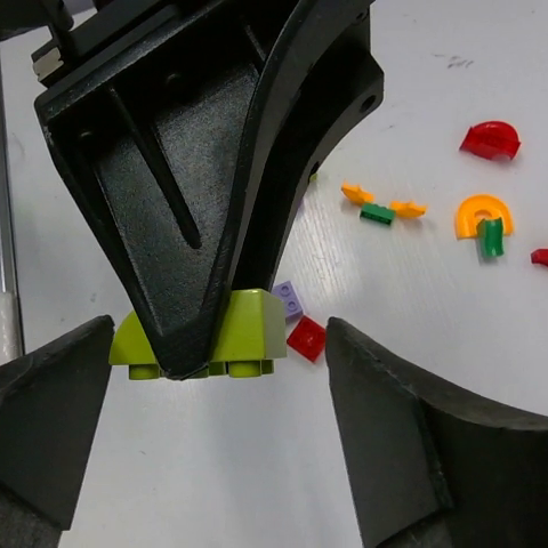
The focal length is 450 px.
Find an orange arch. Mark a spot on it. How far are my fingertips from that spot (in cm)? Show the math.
Where the fingertips would meet: at (217, 327), depth ≈ 14.9 cm
Orange arch: at (482, 206), depth ≈ 42.0 cm
Ahead = object depth - fingertip depth = 42.0 - 14.9 = 27.1 cm
Right of the fingertips ≈ 23.9 cm
Down from the fingertips ≈ -8.0 cm
Distance = √(ahead² + right² + down²) = √(27.1² + 23.9² + (-8.0)²) = 37.0 cm
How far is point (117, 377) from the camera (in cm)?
44.6
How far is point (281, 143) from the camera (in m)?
0.16
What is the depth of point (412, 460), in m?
0.08
